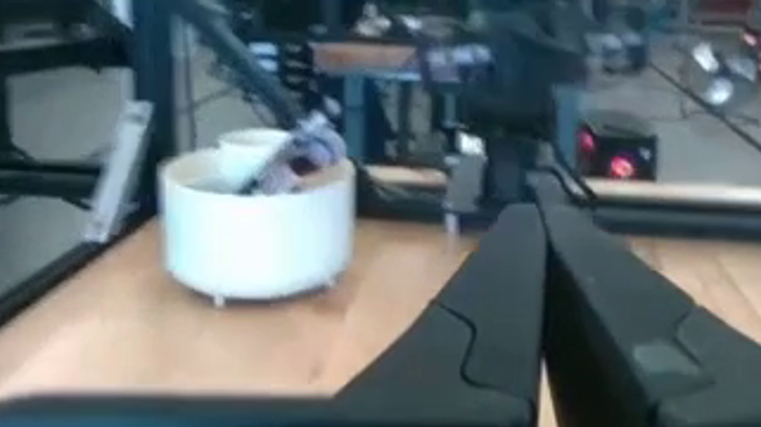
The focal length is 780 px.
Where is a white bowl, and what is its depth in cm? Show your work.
Location: (252, 247)
Edge pixels: (162, 226), (354, 226)
Span in pixels = 354 − 162 = 192 px
Actual span ≈ 14.3 cm
Depth = focal length × actual span / span in pixels = 780 × 14.3 / 192 = 58.1 cm
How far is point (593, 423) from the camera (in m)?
0.075
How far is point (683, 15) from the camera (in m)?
4.714
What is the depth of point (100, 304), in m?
0.579
